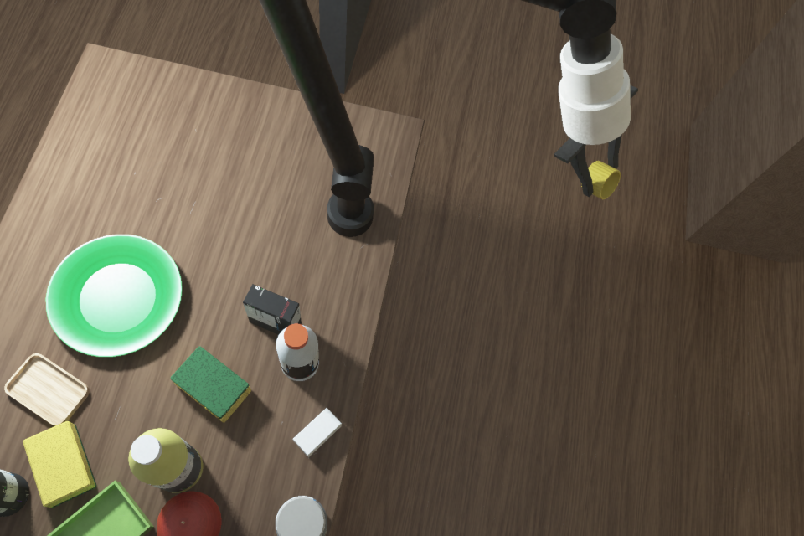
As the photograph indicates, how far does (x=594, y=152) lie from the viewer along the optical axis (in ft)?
6.932

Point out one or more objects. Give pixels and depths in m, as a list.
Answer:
- bottle (298, 352): 0.880 m
- box (270, 310): 0.922 m

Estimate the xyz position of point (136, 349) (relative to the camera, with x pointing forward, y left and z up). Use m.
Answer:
(0.955, 0.364, -0.112)

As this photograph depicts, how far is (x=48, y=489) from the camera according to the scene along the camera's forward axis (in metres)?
0.869

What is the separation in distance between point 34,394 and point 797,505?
5.797ft

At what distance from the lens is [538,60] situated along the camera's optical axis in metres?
2.225

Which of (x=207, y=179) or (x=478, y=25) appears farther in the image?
(x=478, y=25)

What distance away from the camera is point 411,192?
2000 millimetres

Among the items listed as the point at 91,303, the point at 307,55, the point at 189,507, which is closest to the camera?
the point at 307,55

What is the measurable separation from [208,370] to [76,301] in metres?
0.227

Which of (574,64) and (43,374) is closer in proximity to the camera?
(574,64)

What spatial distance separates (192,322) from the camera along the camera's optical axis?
39.26 inches

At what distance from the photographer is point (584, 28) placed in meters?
0.693

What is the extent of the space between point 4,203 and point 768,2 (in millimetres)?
2521

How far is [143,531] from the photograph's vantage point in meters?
0.868

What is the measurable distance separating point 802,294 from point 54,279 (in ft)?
6.332

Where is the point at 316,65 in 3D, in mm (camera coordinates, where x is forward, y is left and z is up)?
(730, 89, 212)

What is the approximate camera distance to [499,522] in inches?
66.15
